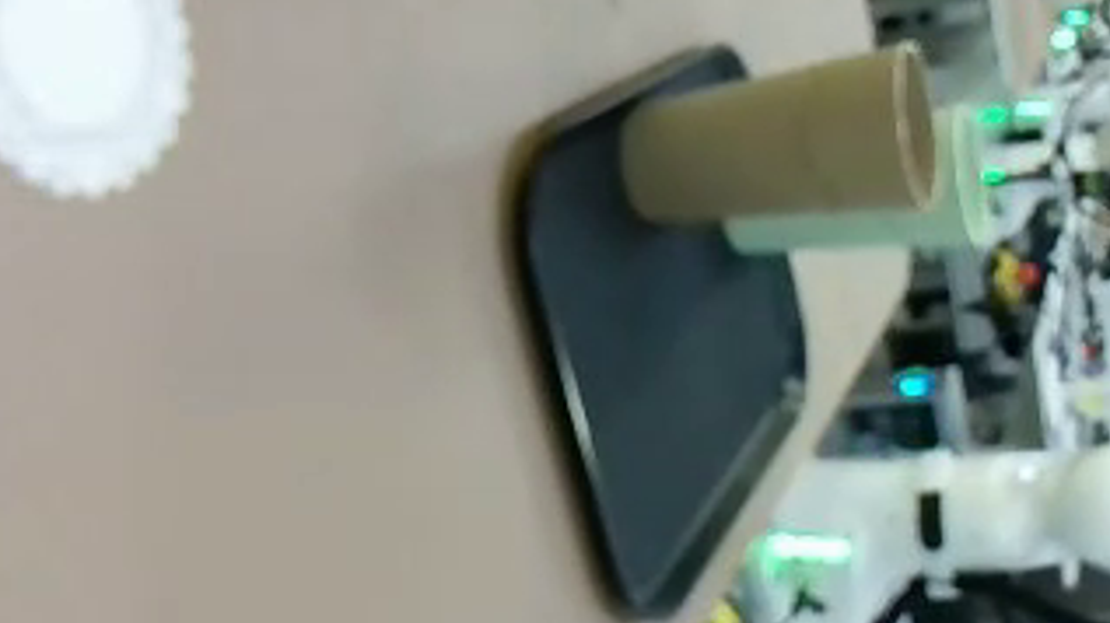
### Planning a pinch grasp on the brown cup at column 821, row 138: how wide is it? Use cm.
6.9 cm

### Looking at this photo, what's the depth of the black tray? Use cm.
72.7 cm

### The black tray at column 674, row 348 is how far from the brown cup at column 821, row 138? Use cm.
16.5 cm

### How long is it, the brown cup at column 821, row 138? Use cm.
16.6 cm

